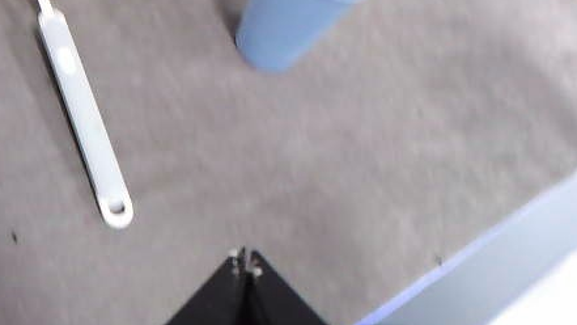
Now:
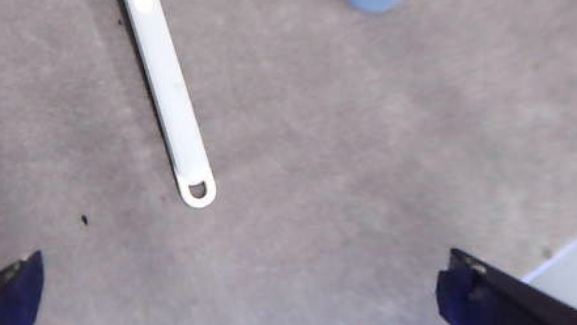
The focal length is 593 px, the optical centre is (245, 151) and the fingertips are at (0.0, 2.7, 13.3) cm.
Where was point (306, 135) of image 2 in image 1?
[216, 168]
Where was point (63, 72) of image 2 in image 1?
out of view
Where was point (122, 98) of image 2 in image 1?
[49, 140]
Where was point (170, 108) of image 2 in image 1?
[91, 146]
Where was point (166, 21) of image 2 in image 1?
[88, 79]
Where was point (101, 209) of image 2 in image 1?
[29, 228]
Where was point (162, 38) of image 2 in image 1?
[84, 91]
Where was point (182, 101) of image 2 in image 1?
[102, 140]
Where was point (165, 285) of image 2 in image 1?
[88, 288]
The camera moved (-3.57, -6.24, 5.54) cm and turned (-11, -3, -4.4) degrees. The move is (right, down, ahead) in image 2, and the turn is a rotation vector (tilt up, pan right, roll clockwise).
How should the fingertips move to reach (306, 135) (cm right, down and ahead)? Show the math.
In image 1: (216, 168)
Lens distortion: small
With the camera's turn undone = (216, 168) rotated by (11, 3, 4.4) degrees = (250, 52)
Disparity in y = 52 - 135 = -83 px
Pixels from centre = 52 - 151 = -99 px
Depth = (focal length × move down - pixels from centre × move ahead) / disparity = (593 × (-6.24) - (-99) × 5.54) / (-83) = (-3700.32 - (-548.46)) / (-83) = -3151.86 / (-83) = 38.0 cm
Right of the camera = (x - centre x) × depth / focal length = (306 - 245) × 38.0 / 593 = 3.9 cm
Down from the camera = (y - centre y) × depth / focal length = (135 - 151) × 38.0 / 593 = -1.0 cm
Offset = (right, down, depth) - fingertips = (3.9, -1.0, 38.0) - (0.0, 2.7, 13.3) = (3.9, -3.7, 24.7) cm
Is that point where the fingertips would close? no
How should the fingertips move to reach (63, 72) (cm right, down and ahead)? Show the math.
In image 1: out of view, so can't triangulate
Depth ≈ 33.0 cm
Right of the camera = (x - centre x) × depth / focal length = (63 - 245) × 33.0 / 593 = -10.1 cm
Down from the camera = (y - centre y) × depth / focal length = (72 - 151) × 33.0 / 593 = -4.4 cm
Offset = (right, down, depth) - fingertips = (-10.1, -4.4, 33.0) - (0.0, 2.7, 13.3) = (-10.1, -7.1, 19.7) cm
Is that point where the fingertips would close? no
